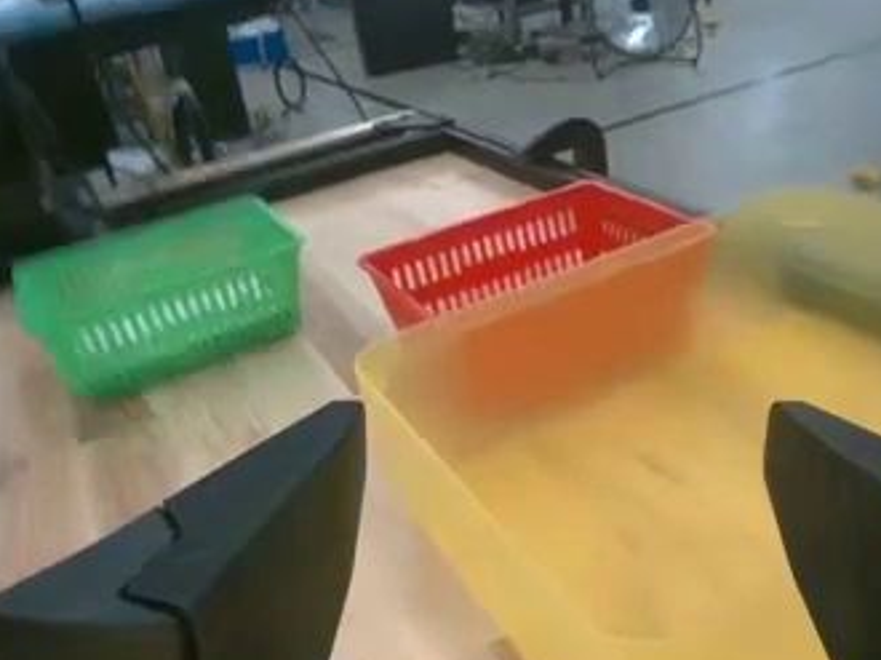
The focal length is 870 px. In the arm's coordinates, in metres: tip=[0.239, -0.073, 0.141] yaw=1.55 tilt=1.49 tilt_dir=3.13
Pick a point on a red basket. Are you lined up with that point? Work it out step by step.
Red basket: at (524, 255)
Going straight down, the gripper lands: below the picture
Gap right in the picture ≈ -0.005 m
Gap up in the picture ≈ 0.366 m
Picture right, in the arm's axes = (cos(yaw), sin(yaw)) = (cos(1.55), sin(1.55)) = (0.021, 1.000)
Picture up, in the arm's axes = (-sin(yaw), cos(yaw)) = (-1.000, 0.021)
Move = gap right × picture right + gap up × picture up = -0.005 × (0.021, 1.000) + 0.366 × (-1.000, 0.021) = (-0.366, 0.003) m
Target = tip + move = (0.239, -0.073) + (-0.366, 0.003) = (-0.127, -0.070) m
Length of the move = √((-0.366)² + 0.003²) = 0.366 m
Lined up (within 0.02 m)? 0.366 ≥ 0.02, so no
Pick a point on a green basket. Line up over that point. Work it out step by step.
Green basket: at (158, 292)
Going straight down, the gripper lands: below the picture
Gap right in the picture ≈ -0.200 m
Gap up in the picture ≈ 0.324 m
Picture right, in the arm's axes = (cos(yaw), sin(yaw)) = (cos(1.55), sin(1.55)) = (0.021, 1.000)
Picture up, in the arm's axes = (-sin(yaw), cos(yaw)) = (-1.000, 0.021)
Move = gap right × picture right + gap up × picture up = -0.200 × (0.021, 1.000) + 0.324 × (-1.000, 0.021) = (-0.328, -0.193) m
Target = tip + move = (0.239, -0.073) + (-0.328, -0.193) = (-0.089, -0.266) m
Length of the move = √((-0.328)² + (-0.193)²) = 0.381 m
Lined up before the move (within 0.02 m)? 0.381 ≥ 0.02, so no
